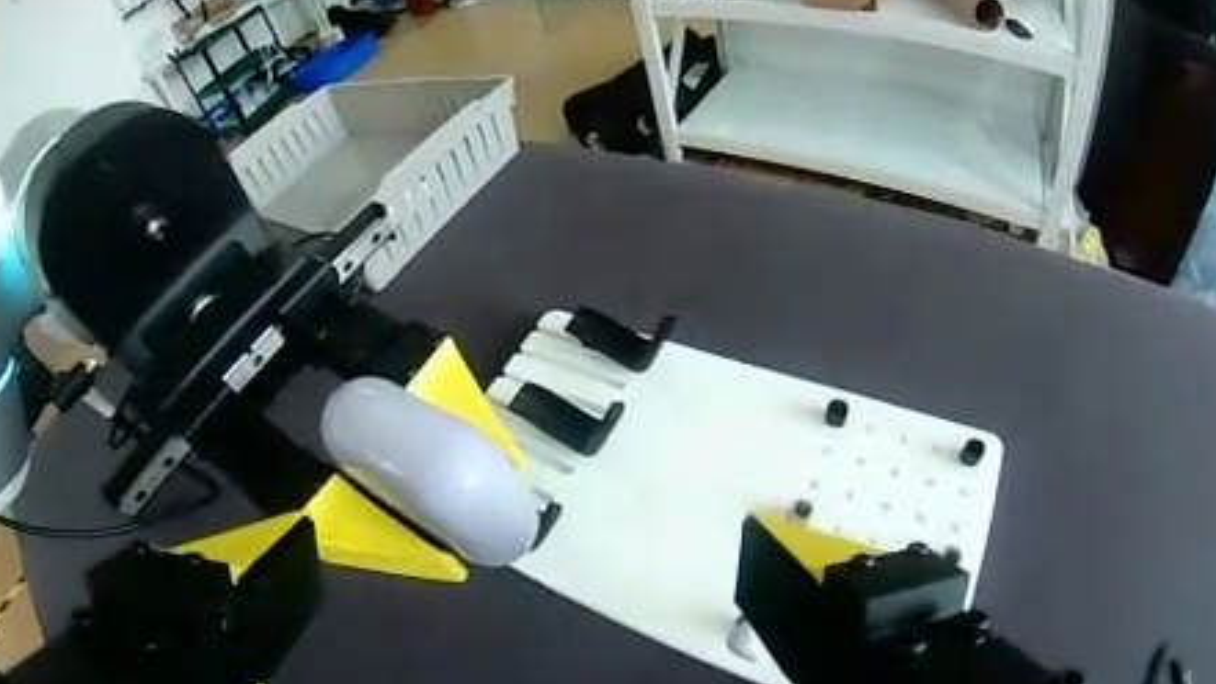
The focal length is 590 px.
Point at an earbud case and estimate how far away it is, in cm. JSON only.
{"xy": [428, 467], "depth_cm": 11.1}
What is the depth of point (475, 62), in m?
2.960
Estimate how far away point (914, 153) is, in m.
1.280
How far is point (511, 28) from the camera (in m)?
3.199
